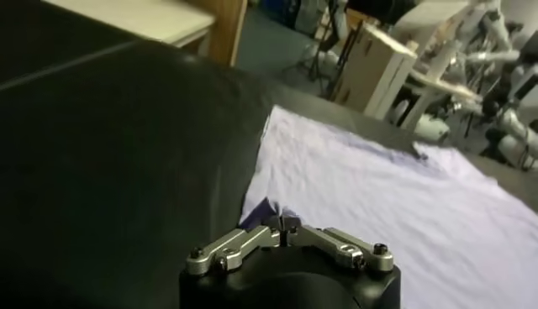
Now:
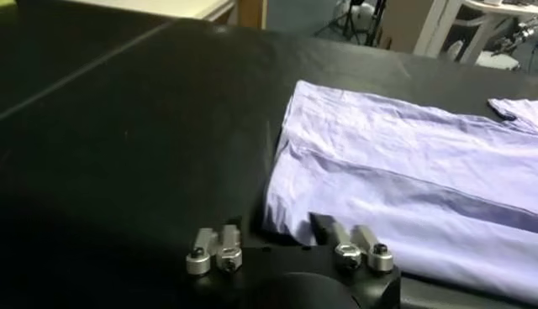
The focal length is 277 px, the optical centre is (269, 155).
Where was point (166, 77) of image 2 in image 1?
[121, 101]
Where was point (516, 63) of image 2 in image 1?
[448, 128]
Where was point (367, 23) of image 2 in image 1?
[331, 70]
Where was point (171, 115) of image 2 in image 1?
[119, 145]
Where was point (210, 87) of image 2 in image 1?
[167, 120]
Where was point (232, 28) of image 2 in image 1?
[201, 59]
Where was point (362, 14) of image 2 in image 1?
[327, 61]
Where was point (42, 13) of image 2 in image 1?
out of view
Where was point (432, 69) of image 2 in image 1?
[379, 131]
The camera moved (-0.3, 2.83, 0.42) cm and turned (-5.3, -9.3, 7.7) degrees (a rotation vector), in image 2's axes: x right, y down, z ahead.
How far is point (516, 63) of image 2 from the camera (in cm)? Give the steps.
Same point in image 1: (448, 128)
Lens distortion: small
With the camera's turn undone = (448, 128) rotated by (5.3, 9.3, -7.7) degrees = (516, 66)
Parallax in y = 66 − 63 = 3 px, too small to triangulate
Depth by eye ≈ 243.1 cm
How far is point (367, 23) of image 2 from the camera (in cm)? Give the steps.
Same point in image 1: (331, 70)
Lens distortion: small
With the camera's turn undone = (331, 70) rotated by (5.3, 9.3, -7.7) degrees = (368, 25)
Parallax in y = 25 − 23 = 2 px, too small to triangulate
Depth by eye ≈ 341.2 cm
